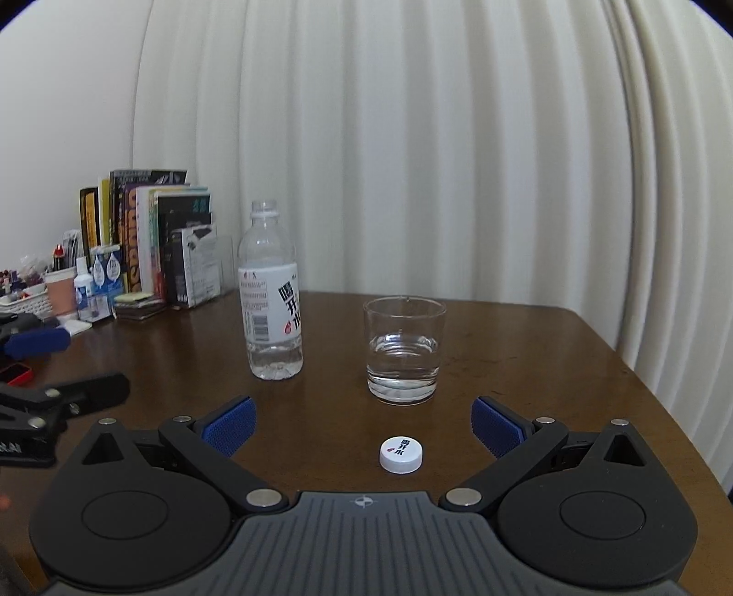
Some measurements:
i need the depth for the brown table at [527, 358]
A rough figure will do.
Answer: Around 368 mm
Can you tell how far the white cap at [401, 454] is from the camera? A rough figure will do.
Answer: Around 209 mm
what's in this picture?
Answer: A black gripper with blue pads faces a brown table holding a bottle, a clear glass, a white cap, and some books and clutter, with pale curtains behind.
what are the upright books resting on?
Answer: the brown table
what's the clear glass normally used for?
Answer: It's normally used for drinking water or other beverages.
